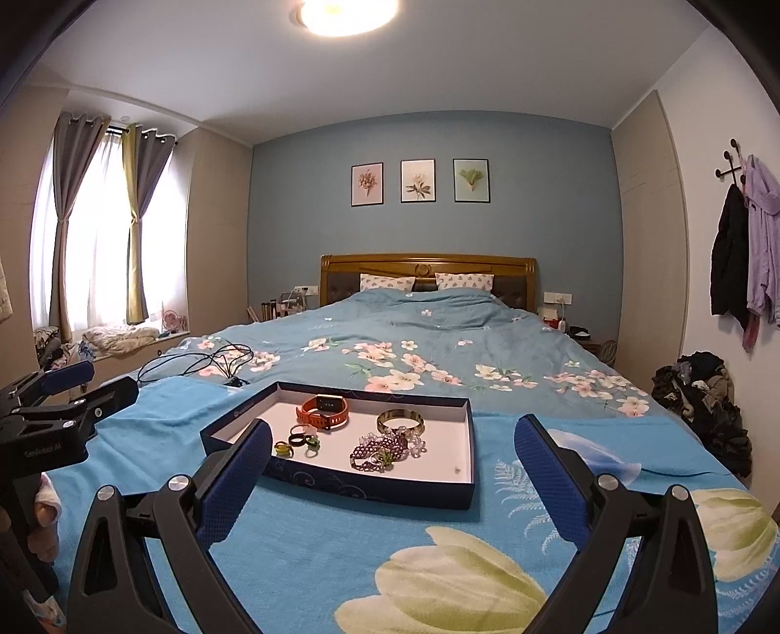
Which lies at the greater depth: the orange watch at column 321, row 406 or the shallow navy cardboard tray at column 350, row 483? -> The orange watch is the farther one.
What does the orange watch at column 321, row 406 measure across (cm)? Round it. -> Just about 7 cm.
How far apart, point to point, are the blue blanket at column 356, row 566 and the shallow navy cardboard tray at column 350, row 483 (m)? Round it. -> Close to 0.08 m.
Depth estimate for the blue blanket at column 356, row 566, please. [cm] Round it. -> Roughly 17 cm from the viewpoint.
